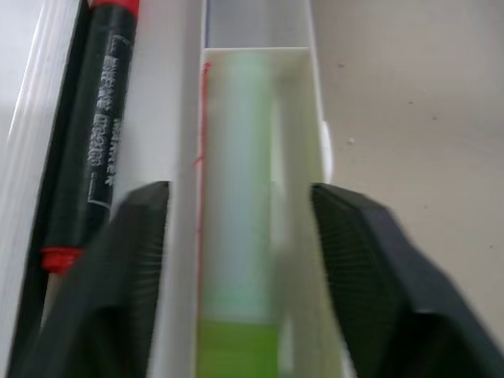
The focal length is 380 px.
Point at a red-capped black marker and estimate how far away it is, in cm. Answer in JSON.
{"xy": [84, 189], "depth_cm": 11.6}
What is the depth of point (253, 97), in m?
0.13
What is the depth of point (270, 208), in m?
0.12
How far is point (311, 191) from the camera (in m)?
0.10
